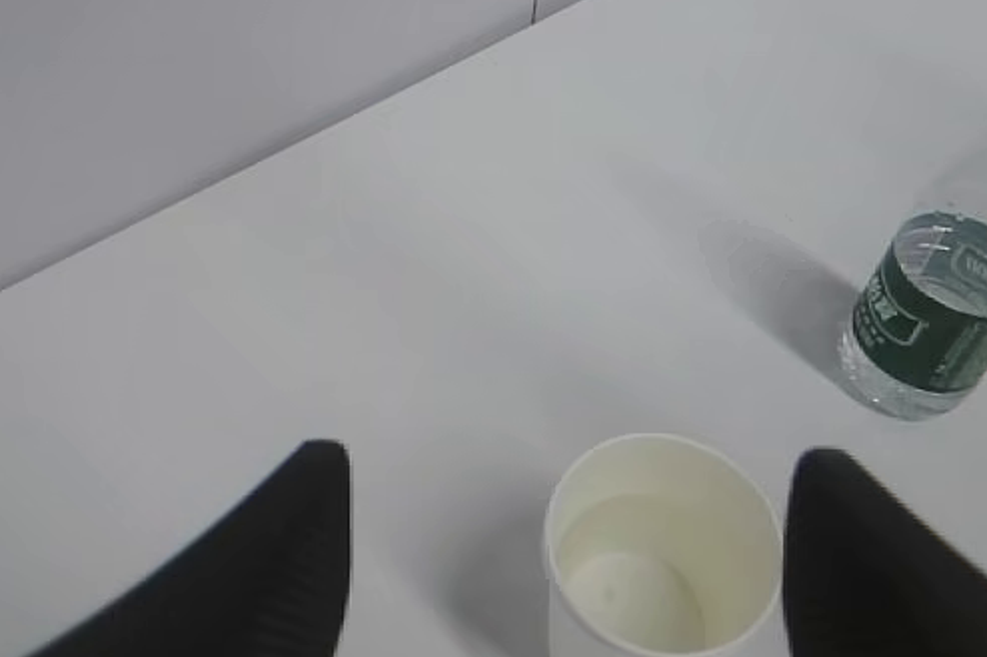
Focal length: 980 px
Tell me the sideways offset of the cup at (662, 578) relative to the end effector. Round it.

Close to 3 centimeters right.

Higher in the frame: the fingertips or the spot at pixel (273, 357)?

In the frame, the spot at pixel (273, 357) appears higher than the fingertips.

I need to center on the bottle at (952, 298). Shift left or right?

Easy: right.

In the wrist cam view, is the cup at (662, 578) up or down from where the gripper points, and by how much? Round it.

Just 19 centimeters down.

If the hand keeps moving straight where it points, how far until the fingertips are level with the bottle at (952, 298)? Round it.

Still 26 centimeters.

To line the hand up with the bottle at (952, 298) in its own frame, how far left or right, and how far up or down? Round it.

Move the gripper 15 centimeters right and 10 centimeters down.

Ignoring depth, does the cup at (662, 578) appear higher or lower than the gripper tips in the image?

The cup at (662, 578) is lower in the image.

